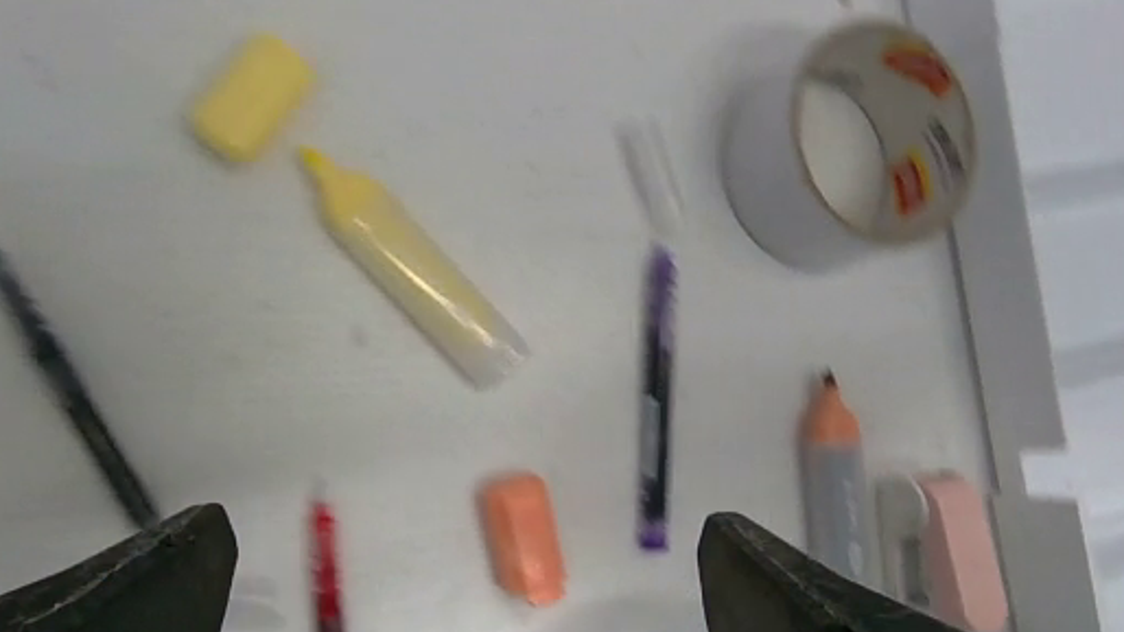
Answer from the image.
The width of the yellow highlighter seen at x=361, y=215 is 24 mm.
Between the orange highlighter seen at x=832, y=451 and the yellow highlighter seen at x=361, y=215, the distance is 205 mm.
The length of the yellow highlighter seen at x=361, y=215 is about 105 mm.
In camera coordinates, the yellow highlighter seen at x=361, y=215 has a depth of 292 mm.
